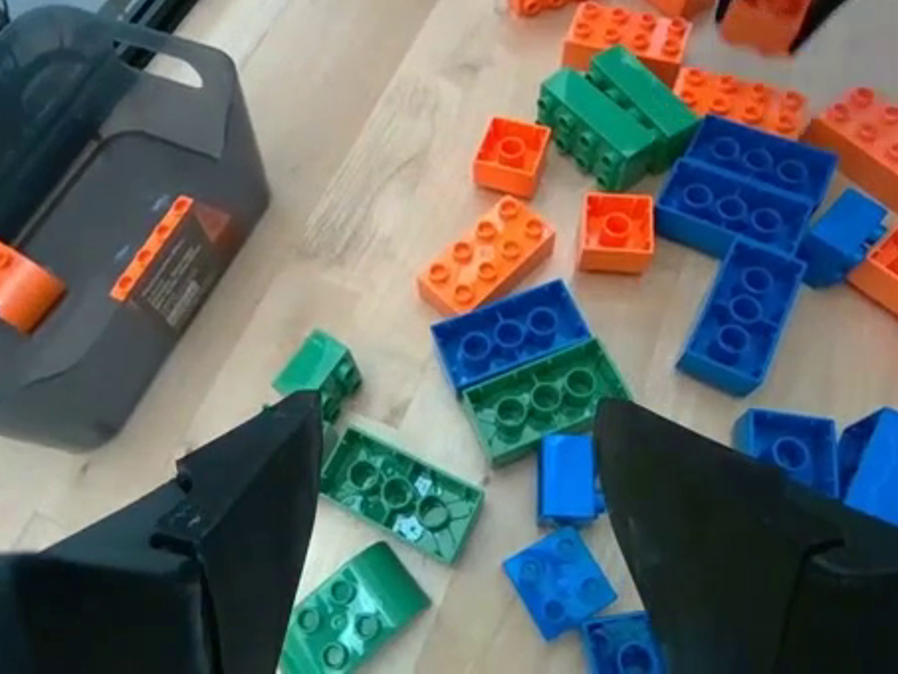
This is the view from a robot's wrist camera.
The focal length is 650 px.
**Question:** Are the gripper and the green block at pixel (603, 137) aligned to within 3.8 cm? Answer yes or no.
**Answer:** no

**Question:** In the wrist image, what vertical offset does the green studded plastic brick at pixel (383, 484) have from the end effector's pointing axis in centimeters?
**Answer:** down 10.1 cm

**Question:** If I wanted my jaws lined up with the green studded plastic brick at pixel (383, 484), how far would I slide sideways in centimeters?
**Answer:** left 1.9 cm

